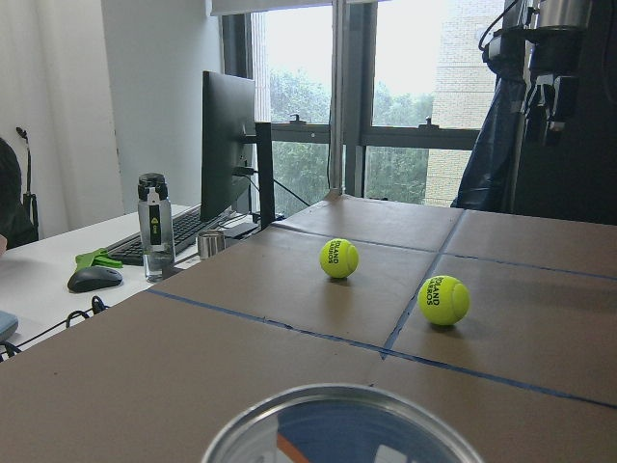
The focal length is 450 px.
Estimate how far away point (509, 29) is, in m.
0.626
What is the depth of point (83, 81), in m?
2.423
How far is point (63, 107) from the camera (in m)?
2.504
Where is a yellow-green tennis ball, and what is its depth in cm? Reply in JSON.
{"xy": [444, 296], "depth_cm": 60.1}
